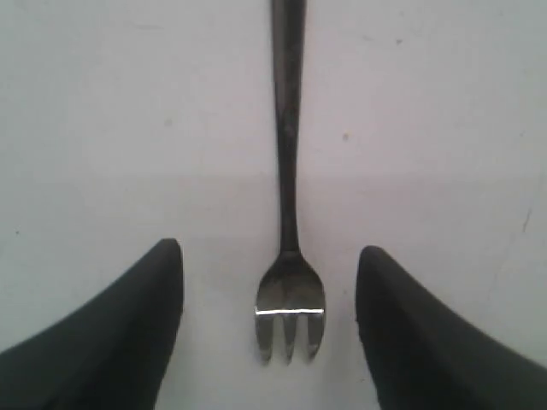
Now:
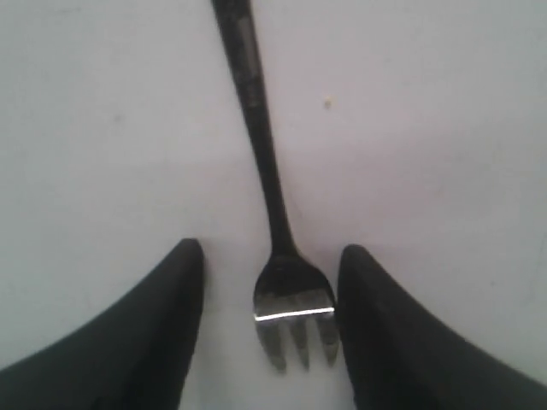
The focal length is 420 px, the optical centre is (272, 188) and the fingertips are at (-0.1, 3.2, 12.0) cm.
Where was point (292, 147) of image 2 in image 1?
[310, 170]
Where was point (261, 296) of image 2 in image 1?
[264, 292]
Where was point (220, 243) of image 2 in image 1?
[230, 244]
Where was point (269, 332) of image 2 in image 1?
[264, 326]
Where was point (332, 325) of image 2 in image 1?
[319, 325]
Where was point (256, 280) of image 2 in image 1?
[262, 278]
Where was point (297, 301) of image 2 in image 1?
[293, 301]
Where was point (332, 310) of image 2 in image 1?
[321, 311]
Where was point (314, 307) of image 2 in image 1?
[308, 307]
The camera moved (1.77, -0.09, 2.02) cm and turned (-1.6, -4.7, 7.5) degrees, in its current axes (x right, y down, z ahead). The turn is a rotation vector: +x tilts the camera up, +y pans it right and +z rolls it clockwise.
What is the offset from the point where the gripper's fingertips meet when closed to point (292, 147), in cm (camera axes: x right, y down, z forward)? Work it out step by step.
Match in image 1: (310, 170)
Lens distortion: small
Without the rotation = (310, 170) rotated by (1.6, 4.7, -7.5) degrees = (342, 151)
Shift in x = 342 − 292 = 50 px
Pixels from centre = 342 − 272 = 70 px
Depth = (focal length × move right − pixels from centre × move ahead) ÷ shift = (420 × 1.77 − 70 × 2.02) ÷ 50 = (743.4 − 141.4) ÷ 50 = 602 ÷ 50 = 12.0 cm
Right of the camera = (x − centre x) × depth ÷ focal length = (292 − 272) × 12.0 ÷ 420 = 0.6 cm
Down from the camera = (y − centre y) × depth ÷ focal length = (147 − 188) × 12.0 ÷ 420 = -1.2 cm
From the fingertips = (right, down, depth) − fingertips = (0.6, -1.2, 12.0) − (-0.1, 3.2, 12.0) = (0.7, -4.4, 0.0) cm
Between the fingers? no
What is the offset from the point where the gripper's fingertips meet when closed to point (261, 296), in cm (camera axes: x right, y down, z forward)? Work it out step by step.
Match in image 1: (264, 292)
Lens distortion: small
Without the rotation = (264, 292) rotated by (1.6, 4.7, -7.5) degrees = (311, 278)
Shift in x = 311 − 261 = 50 px
Pixels from centre = 311 − 272 = 39 px
Depth = (focal length × move right − pixels from centre × move ahead) ÷ shift = (420 × 1.77 − 39 × 2.02) ÷ 50 = (743.4 − 78.78) ÷ 50 = 664.62 ÷ 50 = 13.3 cm
Right of the camera = (x − centre x) × depth ÷ focal length = (261 − 272) × 13.3 ÷ 420 = -0.3 cm
Down from the camera = (y − centre y) × depth ÷ focal length = (296 − 188) × 13.3 ÷ 420 = 3.4 cm
From the fingertips = (right, down, depth) − fingertips = (-0.3, 3.4, 13.3) − (-0.1, 3.2, 12.0) = (-0.2, 0.2, 1.3) cm
Between the fingers? maybe
